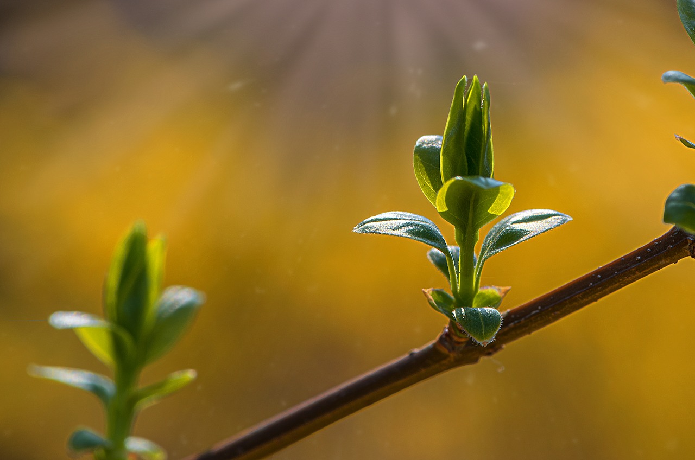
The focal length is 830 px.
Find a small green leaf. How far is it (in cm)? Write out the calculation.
Location: (129, 282)
Edges: (125, 329), (136, 222)
Apparent size = √((136 − 125)² + (329 − 222)²) = 108 px
Real size ≈ 1.6 cm
Distance = focal length × real size ÷ apparent size = 830 × 1.6 ÷ 108 = 12.3 cm
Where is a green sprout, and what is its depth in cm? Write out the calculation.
Location: (466, 211)
Edges: (459, 82), (478, 343)
Apparent size = √((478 − 459)² + (343 − 82)²) = 262 px
Real size ≈ 3.9 cm
Distance = focal length × real size ÷ apparent size = 830 × 3.9 ÷ 262 = 12.4 cm
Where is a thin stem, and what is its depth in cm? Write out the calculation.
Location: (466, 265)
Edges: (466, 306), (468, 225)
Apparent size = √((468 − 466)² + (306 − 225)²) = 81 px
Real size ≈ 1.2 cm
Distance = focal length × real size ÷ apparent size = 830 × 1.2 ÷ 81 = 12.3 cm
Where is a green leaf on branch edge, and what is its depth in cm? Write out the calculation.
Location: (404, 228)
Edges: (357, 224), (443, 237)
Apparent size = √((443 − 357)² + (237 − 224)²) = 87 px
Real size ≈ 1.3 cm
Distance = focal length × real size ÷ apparent size = 830 × 1.3 ÷ 87 = 12.4 cm
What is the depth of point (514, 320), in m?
0.13
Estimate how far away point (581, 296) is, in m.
0.12
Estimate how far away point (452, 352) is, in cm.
12.7
